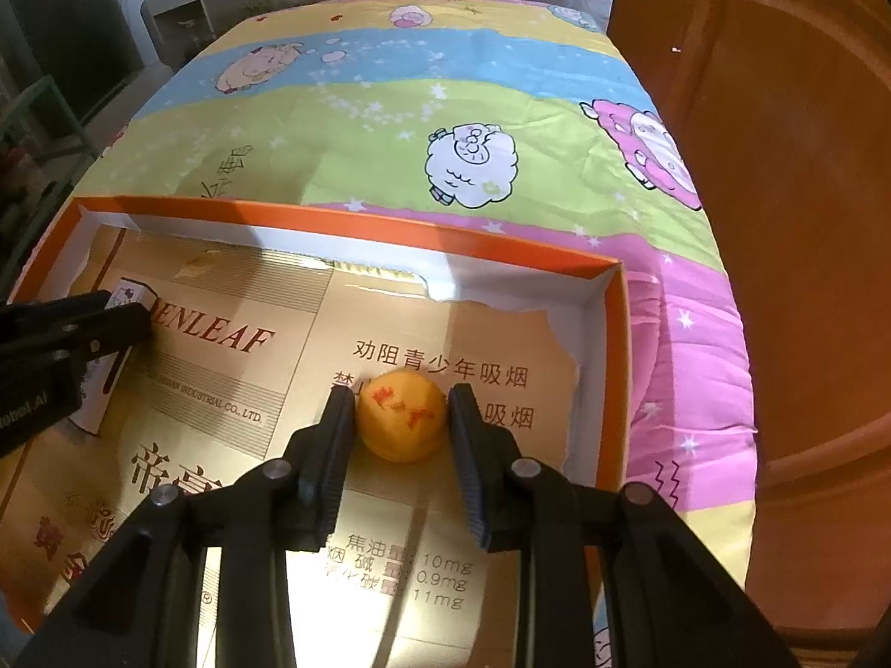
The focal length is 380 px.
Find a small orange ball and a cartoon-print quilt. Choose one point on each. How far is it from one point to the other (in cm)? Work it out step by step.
Small orange ball: pixel (400, 409), depth ≈ 11.4 cm
Cartoon-print quilt: pixel (495, 115), depth ≈ 21.5 cm
Difference across the image ≈ 16.0 cm
Depth difference = 21.5 − 11.4 = 10.1 cm
Distance = √(difference across the image² + depth difference²) = √(16.0² + 10.1²) = 18.9 cm
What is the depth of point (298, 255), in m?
0.16
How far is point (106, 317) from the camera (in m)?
0.12
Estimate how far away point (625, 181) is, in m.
0.18
